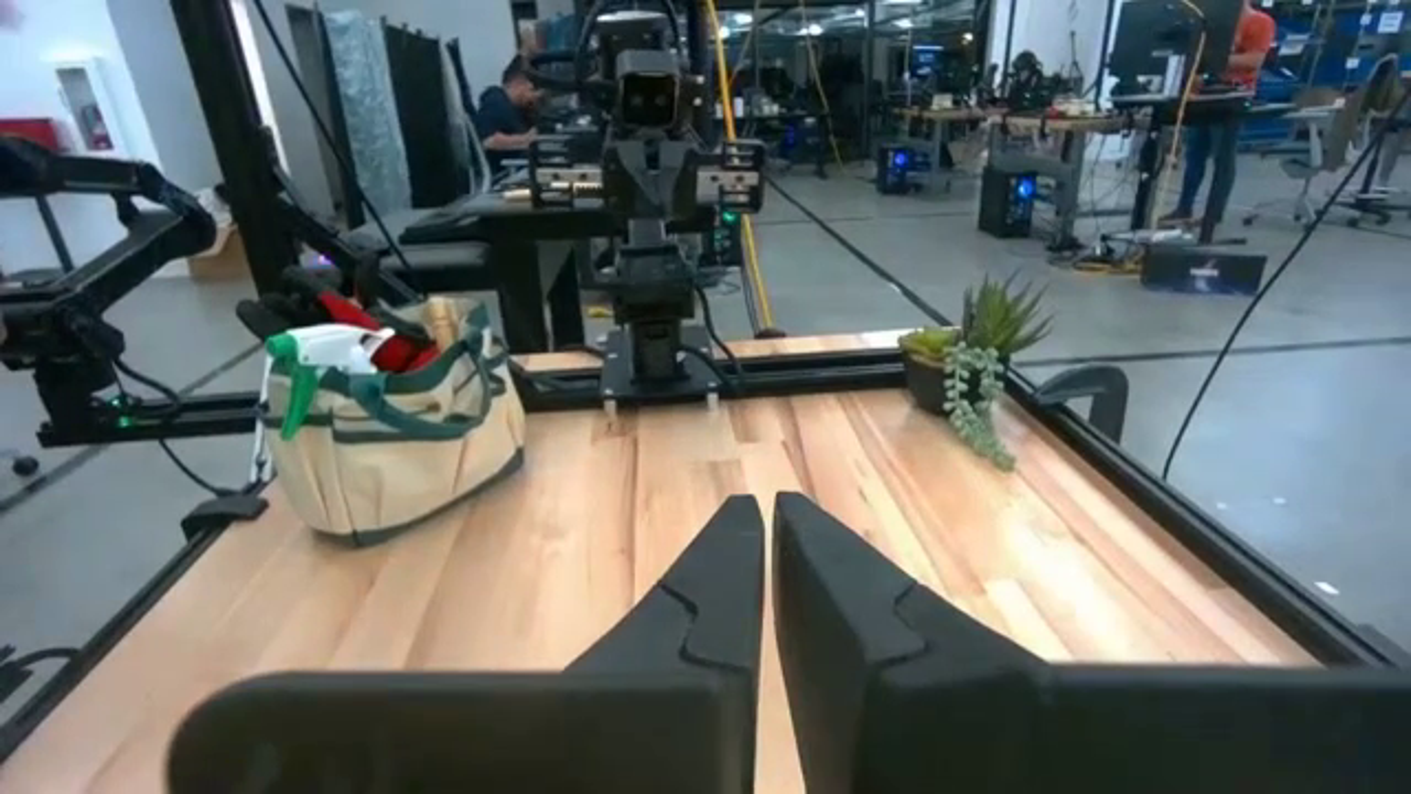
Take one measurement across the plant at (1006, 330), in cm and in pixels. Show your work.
True span ≈ 7.9 cm
Endpoints: (1006, 279), (1006, 360)
Span in pixels = 360 − 279 = 81 px
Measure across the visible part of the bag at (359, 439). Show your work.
True span ≈ 18.2 cm
Endpoints: (278, 476), (508, 374)
Span in pixels = √((508 − 278)² + (476 − 374)²) = 252 px
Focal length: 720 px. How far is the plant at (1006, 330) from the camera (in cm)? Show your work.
Distance = focal length × true span ÷ span in pixels = 720 × 7.9 ÷ 81 = 70.2 cm
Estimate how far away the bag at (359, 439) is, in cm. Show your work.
Distance = focal length × true span ÷ span in pixels = 720 × 18.2 ÷ 252 = 52.0 cm
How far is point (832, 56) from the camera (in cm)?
620.9
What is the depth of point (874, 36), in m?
6.028
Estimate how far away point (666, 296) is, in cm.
72.1
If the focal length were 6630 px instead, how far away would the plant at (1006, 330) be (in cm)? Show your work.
Distance = focal length × true span ÷ span in pixels = 6630 × 7.9 ÷ 81 = 646.6 cm
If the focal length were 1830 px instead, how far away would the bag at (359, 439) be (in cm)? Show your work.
Distance = focal length × true span ÷ span in pixels = 1830 × 18.2 ÷ 252 = 132.2 cm
